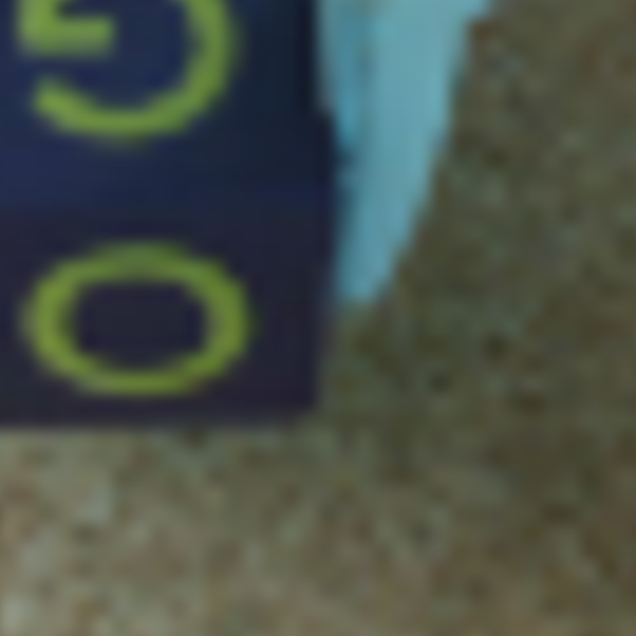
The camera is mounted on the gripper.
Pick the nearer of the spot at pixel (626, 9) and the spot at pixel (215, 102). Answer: The spot at pixel (215, 102).
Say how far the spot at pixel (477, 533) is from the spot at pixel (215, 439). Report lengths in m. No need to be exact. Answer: 0.03 m.
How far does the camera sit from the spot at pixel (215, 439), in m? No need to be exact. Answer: 0.24 m.
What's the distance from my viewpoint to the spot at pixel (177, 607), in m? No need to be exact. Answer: 0.23 m.
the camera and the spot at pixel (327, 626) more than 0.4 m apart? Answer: No.
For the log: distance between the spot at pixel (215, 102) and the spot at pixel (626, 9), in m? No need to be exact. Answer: 0.12 m.
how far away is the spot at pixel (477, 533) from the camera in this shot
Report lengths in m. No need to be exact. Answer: 0.24 m.
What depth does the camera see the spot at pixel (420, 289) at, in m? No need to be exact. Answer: 0.25 m.
